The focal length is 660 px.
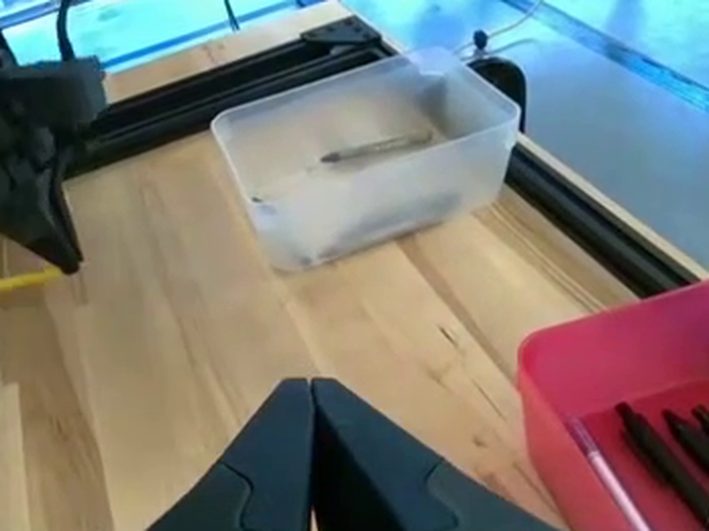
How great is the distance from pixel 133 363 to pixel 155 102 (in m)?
0.308

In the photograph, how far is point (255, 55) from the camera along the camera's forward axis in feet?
2.141

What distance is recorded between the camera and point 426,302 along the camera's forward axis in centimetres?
41.9

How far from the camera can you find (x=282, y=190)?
1.707 feet

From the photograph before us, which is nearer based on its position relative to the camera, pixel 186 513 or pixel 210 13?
pixel 186 513

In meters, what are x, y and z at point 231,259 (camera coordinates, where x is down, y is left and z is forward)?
(-0.004, 0.089, 0.464)

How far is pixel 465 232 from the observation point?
0.461 meters

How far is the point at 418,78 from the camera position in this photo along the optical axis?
541 mm

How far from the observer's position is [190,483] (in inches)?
13.27

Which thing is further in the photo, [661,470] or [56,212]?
[56,212]

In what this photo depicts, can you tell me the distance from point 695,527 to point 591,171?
169.9 centimetres

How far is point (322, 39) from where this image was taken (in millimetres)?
654

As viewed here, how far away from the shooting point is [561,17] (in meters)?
2.577

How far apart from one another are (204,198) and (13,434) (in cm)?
23.4

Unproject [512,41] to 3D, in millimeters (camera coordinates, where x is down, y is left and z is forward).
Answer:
(-794, -545, 2486)

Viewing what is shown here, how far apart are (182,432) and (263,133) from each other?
24.6cm

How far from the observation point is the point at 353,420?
0.289 ft

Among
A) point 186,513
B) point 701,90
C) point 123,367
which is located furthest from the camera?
point 701,90

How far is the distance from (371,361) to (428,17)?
258.5 centimetres

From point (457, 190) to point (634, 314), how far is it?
0.558 ft

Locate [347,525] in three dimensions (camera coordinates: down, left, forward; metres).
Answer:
(0.032, 0.001, 0.080)

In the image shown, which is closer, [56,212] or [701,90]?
[56,212]

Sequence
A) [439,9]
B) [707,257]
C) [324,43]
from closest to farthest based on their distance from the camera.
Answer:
1. [324,43]
2. [707,257]
3. [439,9]
